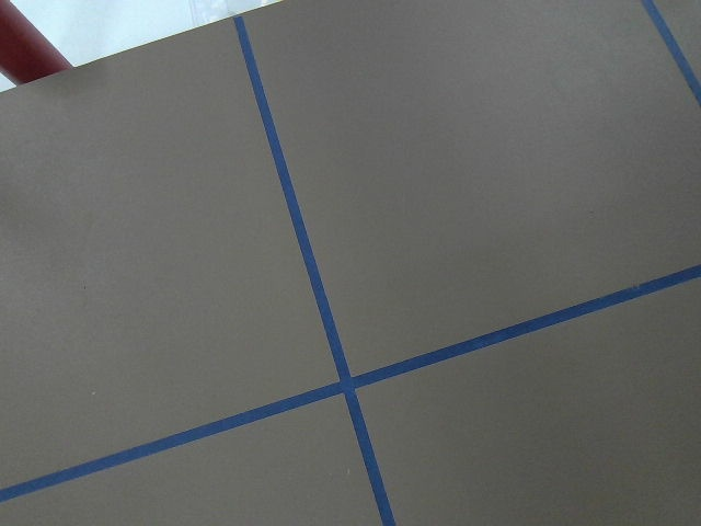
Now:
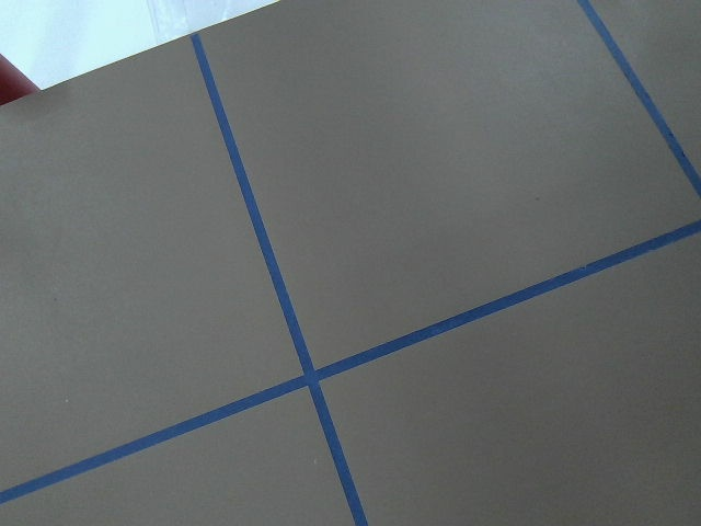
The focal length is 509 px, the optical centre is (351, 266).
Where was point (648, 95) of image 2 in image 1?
out of view
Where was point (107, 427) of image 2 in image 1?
[135, 423]
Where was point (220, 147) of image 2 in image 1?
[261, 138]
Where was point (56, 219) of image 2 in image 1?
[87, 204]
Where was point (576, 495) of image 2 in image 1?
[616, 523]
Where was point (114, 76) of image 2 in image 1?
[152, 56]
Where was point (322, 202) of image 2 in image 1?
[365, 202]
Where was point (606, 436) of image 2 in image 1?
[650, 464]
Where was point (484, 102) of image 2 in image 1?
[540, 106]
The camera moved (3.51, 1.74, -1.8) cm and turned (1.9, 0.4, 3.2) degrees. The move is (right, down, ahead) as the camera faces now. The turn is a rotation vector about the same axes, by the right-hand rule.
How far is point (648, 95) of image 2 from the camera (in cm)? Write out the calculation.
In image 1: out of view, so can't triangulate
Estimated depth ≈ 49.1 cm
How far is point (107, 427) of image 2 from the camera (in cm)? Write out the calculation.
In image 1: (135, 423)
Lens distortion: small
With the camera's turn undone = (135, 423) rotated by (-1.9, -0.4, -3.2) degrees = (138, 454)
Parallax in x = 138 - 107 = 31 px
Pixels from centre = 138 - 351 = -213 px
Depth = (focal length · move right - pixels from centre · move ahead) / parallax = (509 · 3.51 - (-213) · (-1.8)) / 31 = (1786.59 - 383.4) / 31 = 1403.19 / 31 = 45.3 cm
